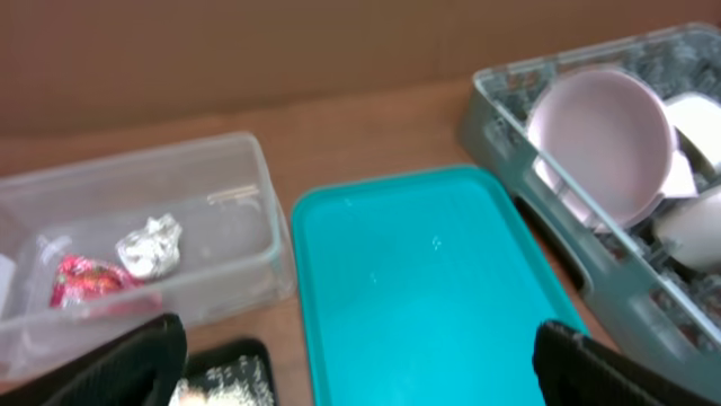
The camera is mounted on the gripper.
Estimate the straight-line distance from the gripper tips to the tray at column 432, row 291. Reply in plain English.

The Euclidean distance from the gripper fingertips to the tray at column 432, row 291 is 362 millimetres.

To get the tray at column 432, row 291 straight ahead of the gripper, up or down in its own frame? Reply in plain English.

To aim directly at the tray at column 432, row 291, the end effector must shift, in its own frame, down.

